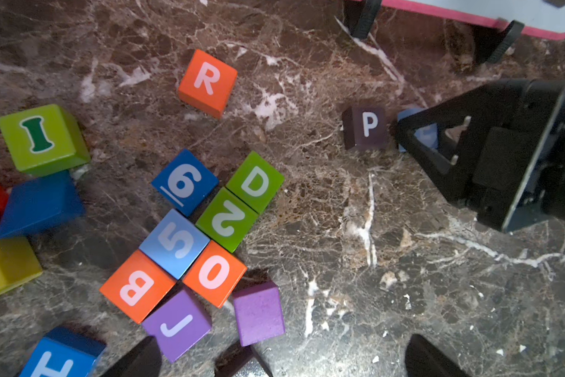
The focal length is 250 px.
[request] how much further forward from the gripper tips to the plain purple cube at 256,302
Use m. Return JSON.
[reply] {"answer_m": 0.058}
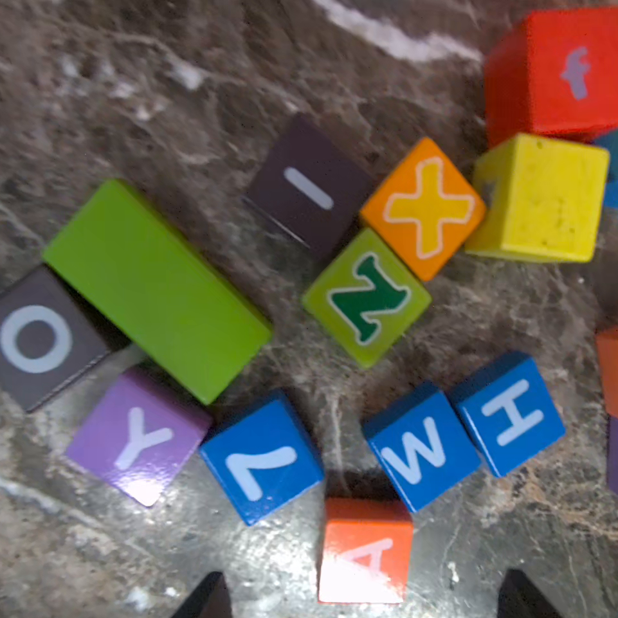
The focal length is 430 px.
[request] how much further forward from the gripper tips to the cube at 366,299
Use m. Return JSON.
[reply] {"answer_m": 0.058}
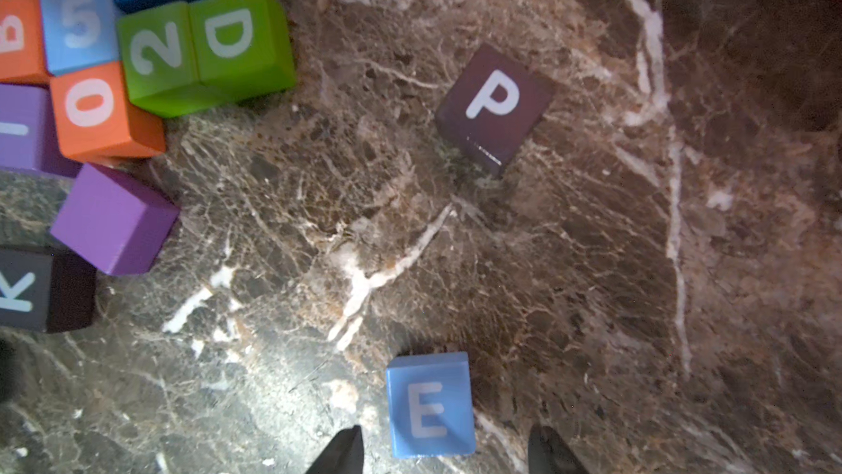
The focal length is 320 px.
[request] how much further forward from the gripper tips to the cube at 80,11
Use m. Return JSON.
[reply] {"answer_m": 0.084}
